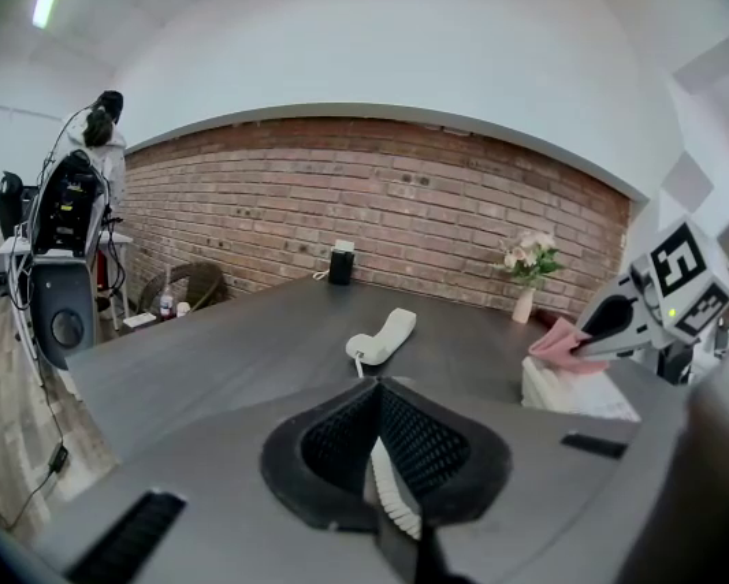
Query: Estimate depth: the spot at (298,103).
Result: It's about 60.3 cm away.
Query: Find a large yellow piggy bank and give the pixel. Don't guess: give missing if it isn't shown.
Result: missing
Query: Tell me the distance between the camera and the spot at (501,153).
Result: About 61.5 cm from the camera.
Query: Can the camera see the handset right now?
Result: yes
